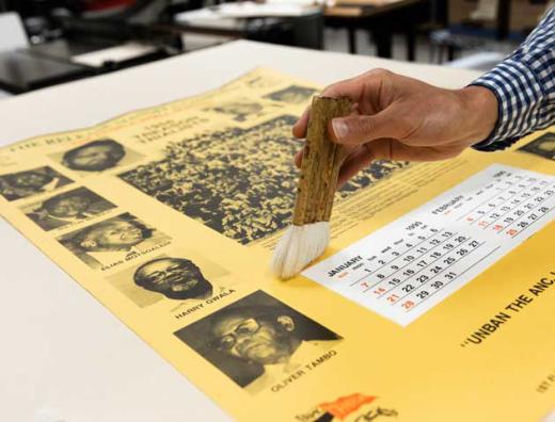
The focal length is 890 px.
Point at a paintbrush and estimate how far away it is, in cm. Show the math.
Pixel: (312, 191)
Edge pixels: (290, 276), (333, 99)
Size in pixels = sqrt((333 - 290)**2 + (276 - 99)**2) = 182 px
Actual size ~ 14.9 cm
Depth = focal length * actual size / size in pixels = 890 * 14.9 / 182 = 72.9 cm
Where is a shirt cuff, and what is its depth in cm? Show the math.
Pixel: (511, 102)
Edge pixels: (503, 148), (518, 61)
Size in pixels = sqrt((518 - 503)**2 + (148 - 61)**2) = 88 px
Actual size ~ 8.1 cm
Depth = focal length * actual size / size in pixels = 890 * 8.1 / 88 = 81.9 cm
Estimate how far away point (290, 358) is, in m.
0.647
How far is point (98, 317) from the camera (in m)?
0.708
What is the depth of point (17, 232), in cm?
84.5
